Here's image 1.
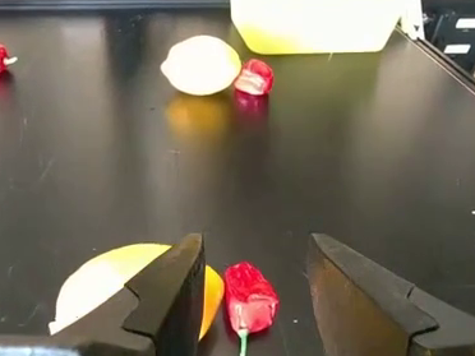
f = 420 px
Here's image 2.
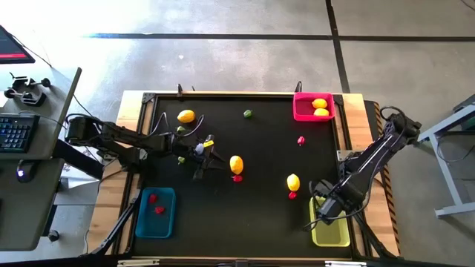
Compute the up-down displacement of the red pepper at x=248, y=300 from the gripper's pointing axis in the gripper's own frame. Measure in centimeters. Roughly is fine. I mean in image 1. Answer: The vertical component of the red pepper at x=248, y=300's offset from the gripper axis, in the wrist image, is 7 cm down.
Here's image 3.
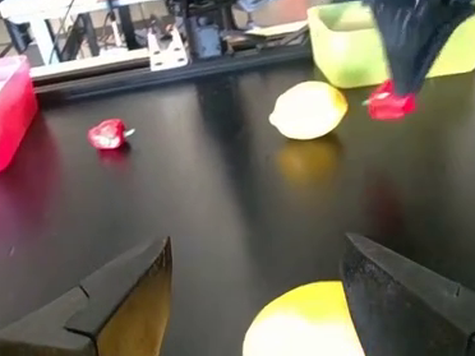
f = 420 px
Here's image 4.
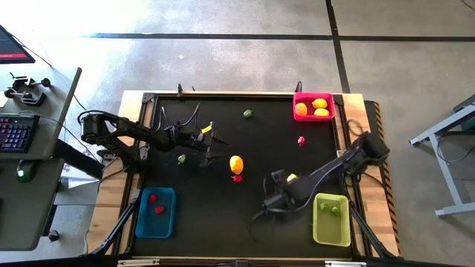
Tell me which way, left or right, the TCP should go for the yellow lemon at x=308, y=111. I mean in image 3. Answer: To bring the tool in line with the yellow lemon at x=308, y=111, nudge it right.
